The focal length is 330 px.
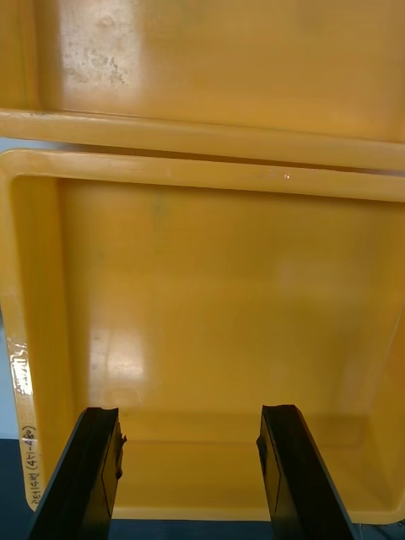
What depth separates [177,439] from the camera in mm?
344

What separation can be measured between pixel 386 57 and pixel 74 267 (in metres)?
0.281

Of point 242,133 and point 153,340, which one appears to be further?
point 153,340

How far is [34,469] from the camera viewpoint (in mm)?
269

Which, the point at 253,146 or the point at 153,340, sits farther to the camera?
the point at 153,340

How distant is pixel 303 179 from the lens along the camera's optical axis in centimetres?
19.4

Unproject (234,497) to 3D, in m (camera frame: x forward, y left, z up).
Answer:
(0.306, -0.038, -0.220)

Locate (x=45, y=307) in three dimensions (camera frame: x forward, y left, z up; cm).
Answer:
(24.9, 11.2, -3.4)

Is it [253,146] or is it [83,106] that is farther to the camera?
[83,106]

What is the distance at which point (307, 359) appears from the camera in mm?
315

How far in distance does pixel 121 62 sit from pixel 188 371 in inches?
10.31

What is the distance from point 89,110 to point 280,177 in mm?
145

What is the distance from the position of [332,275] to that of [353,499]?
0.213m

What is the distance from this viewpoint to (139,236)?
26.8 cm

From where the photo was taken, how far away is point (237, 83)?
0.765 feet

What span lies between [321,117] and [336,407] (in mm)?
276

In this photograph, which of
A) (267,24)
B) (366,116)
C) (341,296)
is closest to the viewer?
(267,24)

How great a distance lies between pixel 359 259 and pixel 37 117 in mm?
260

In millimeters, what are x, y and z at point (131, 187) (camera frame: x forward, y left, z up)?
(255, 49, 57)

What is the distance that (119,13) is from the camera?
0.217 m

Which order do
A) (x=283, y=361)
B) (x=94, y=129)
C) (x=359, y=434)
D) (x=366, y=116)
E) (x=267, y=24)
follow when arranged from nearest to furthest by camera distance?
(x=94, y=129) → (x=267, y=24) → (x=366, y=116) → (x=283, y=361) → (x=359, y=434)

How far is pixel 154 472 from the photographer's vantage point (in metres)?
0.322

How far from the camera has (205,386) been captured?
32.1 centimetres
